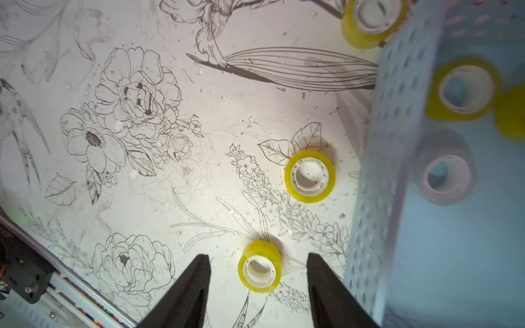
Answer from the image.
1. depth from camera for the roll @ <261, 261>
Around 21.8 cm
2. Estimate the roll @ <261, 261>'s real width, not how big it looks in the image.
Around 4.7 cm
